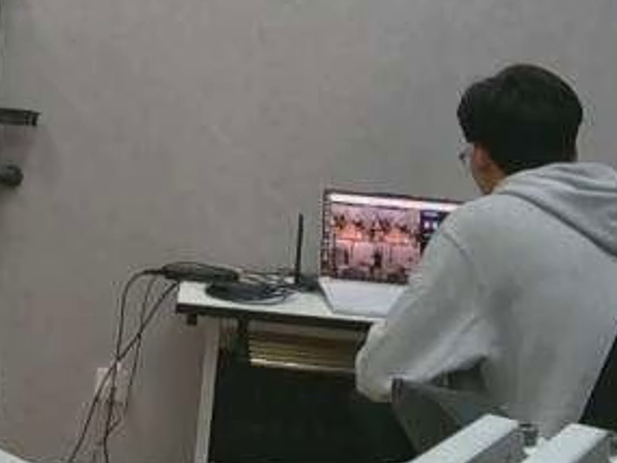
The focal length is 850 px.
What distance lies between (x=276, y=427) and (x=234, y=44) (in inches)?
39.31

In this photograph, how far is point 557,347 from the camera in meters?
1.289

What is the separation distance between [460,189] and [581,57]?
46.6 cm

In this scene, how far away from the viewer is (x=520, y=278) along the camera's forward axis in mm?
1315

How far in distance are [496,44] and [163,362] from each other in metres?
1.229

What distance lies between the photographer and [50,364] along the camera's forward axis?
7.532ft

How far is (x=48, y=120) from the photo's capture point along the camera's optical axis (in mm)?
2228

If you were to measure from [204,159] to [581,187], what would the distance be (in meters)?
1.145

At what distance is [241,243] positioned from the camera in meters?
2.321

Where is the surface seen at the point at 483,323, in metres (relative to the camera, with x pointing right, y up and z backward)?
(0.253, -0.135, -1.332)

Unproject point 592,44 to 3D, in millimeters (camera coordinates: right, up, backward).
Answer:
(729, 495, -2373)

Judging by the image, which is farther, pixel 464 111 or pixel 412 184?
pixel 412 184

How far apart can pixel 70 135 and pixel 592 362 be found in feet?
4.836

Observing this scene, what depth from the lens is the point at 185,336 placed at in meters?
2.308

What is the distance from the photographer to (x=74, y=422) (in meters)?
2.320

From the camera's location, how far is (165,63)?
224.9 cm

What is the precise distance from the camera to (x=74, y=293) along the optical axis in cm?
228.4

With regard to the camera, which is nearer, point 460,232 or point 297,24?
point 460,232

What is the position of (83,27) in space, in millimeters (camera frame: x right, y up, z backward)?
(-603, 554, -2214)

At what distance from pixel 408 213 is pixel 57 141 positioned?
3.084ft

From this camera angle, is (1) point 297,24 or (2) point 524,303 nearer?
(2) point 524,303
